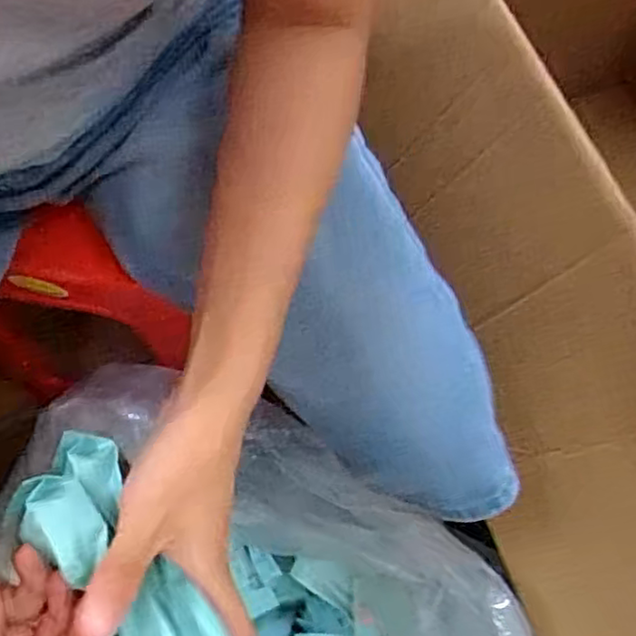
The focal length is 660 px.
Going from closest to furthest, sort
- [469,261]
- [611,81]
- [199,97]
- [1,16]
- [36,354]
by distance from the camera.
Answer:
[1,16]
[199,97]
[469,261]
[611,81]
[36,354]

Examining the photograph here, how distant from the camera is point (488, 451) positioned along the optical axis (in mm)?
448

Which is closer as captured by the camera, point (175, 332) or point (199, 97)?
point (199, 97)

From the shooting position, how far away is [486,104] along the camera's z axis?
526mm

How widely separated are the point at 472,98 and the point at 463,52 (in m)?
0.040

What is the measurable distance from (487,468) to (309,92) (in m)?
0.271

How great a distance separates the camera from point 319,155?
1.094 ft

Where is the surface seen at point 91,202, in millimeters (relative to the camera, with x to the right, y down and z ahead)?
(-160, -81, 468)

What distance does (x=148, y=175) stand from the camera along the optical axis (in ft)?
1.419

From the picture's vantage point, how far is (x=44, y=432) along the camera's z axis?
0.612 metres

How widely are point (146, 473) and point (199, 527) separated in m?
0.035

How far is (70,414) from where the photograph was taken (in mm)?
606

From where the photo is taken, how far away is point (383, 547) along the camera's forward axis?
0.538 m

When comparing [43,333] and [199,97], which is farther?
[43,333]

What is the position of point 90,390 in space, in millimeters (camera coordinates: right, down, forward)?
(-215, 68, 613)

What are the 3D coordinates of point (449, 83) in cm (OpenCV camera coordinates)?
(10.8, -19.2, 55.5)

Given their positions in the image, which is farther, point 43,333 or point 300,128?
point 43,333

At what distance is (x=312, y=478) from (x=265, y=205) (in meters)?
0.299

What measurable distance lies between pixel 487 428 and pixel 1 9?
36.2 centimetres

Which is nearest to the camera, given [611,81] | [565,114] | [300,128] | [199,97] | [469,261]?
[300,128]

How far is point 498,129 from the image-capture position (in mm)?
522

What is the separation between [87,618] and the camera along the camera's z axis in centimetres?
25.1

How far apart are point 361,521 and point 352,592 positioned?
0.137 metres
